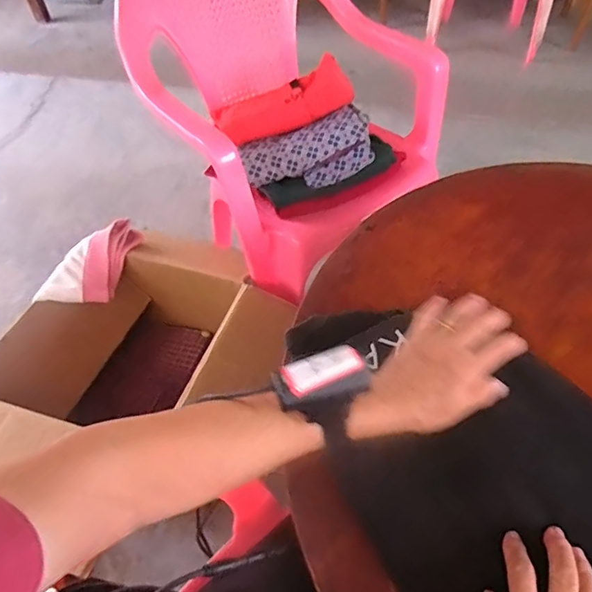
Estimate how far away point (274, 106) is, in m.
0.88
